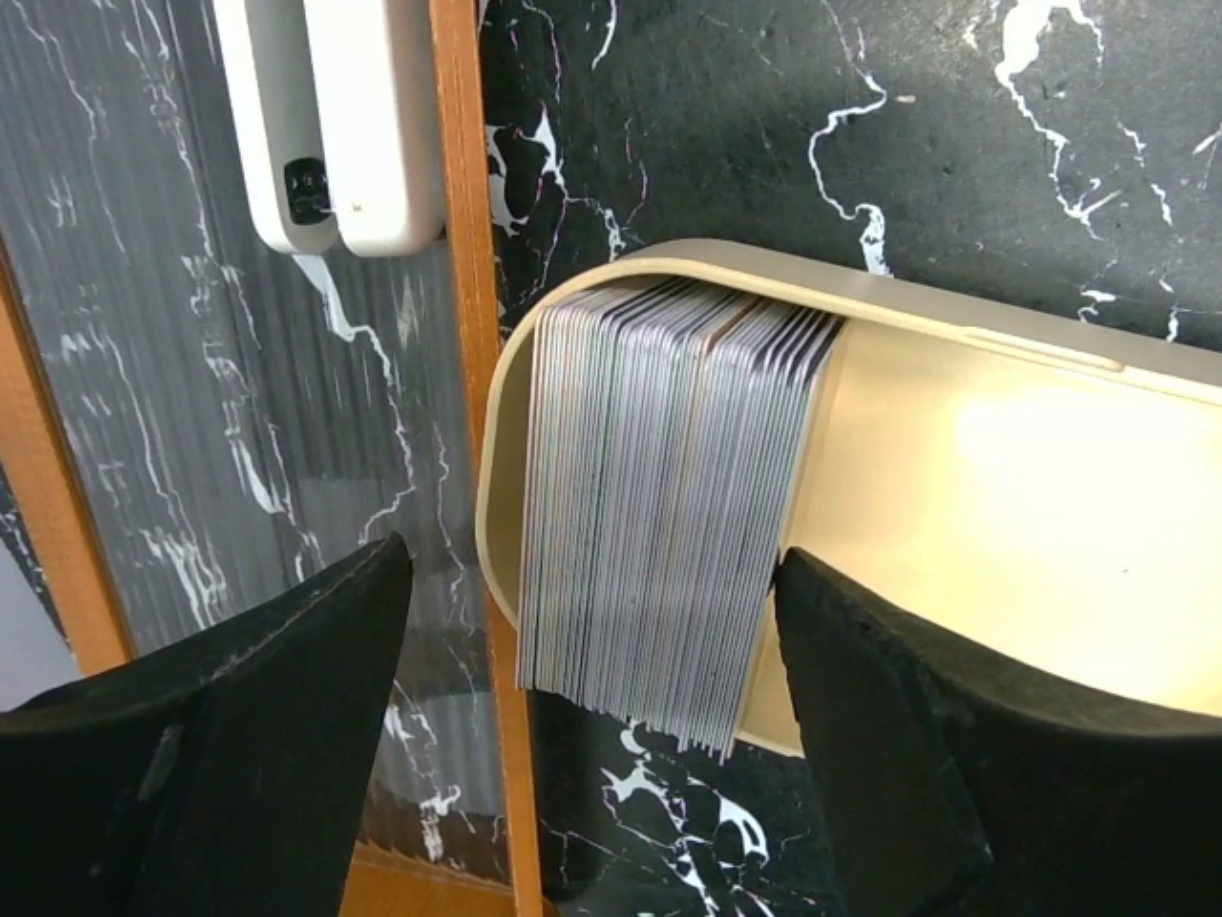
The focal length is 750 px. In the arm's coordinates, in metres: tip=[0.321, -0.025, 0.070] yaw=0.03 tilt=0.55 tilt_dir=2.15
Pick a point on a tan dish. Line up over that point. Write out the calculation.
Tan dish: at (1012, 472)
Where the gripper would land: (588, 559)
Error right in the picture ≈ 0.083 m
Error up in the picture ≈ 0.009 m
Picture right, in the arm's axes = (cos(yaw), sin(yaw)) = (cos(0.03), sin(0.03)) = (1.000, 0.030)
Picture up, in the arm's axes = (-sin(yaw), cos(yaw)) = (-0.030, 1.000)
Move = error right · picture right + error up · picture up = 0.083 · (1.000, 0.030) + 0.009 · (-0.030, 1.000) = (0.083, 0.011) m
Goal = tip + move = (0.321, -0.025) + (0.083, 0.011) = (0.404, -0.014) m
Length of the move = √(0.083² + 0.011²) = 0.084 m
Lined up already (within 0.02 m)? 0.084 ≥ 0.02, so no
